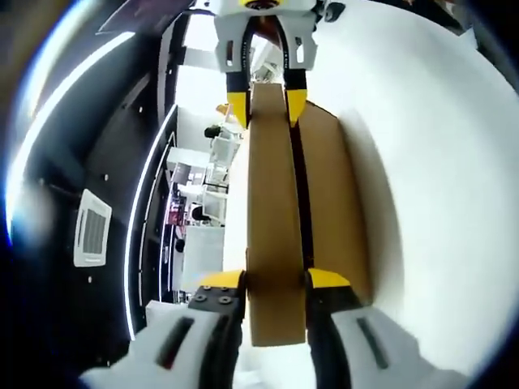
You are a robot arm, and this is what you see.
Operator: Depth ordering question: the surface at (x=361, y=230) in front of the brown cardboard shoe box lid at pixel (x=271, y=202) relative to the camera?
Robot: No.
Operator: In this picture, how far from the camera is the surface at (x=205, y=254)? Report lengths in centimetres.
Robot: 100.2
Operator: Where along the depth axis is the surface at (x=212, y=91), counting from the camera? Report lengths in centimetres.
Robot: 445.8
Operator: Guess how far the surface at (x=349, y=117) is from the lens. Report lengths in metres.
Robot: 0.238
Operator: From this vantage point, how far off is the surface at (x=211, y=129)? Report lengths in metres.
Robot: 3.253
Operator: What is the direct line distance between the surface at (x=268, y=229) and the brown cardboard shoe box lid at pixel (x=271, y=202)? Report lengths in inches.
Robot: 0.9
